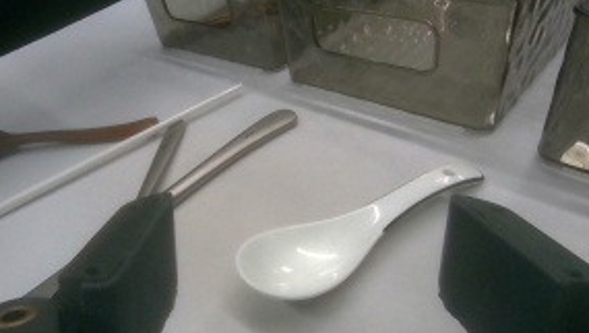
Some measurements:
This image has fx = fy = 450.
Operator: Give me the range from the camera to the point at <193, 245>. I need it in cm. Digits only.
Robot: 22.7
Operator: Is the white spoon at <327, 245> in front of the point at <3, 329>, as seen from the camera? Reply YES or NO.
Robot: NO
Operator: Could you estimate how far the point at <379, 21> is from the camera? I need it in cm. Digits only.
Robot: 26.2
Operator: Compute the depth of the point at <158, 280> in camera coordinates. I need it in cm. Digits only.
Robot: 8.4
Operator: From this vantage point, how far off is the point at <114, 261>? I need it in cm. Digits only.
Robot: 6.8
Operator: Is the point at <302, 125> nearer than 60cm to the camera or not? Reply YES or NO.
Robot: YES
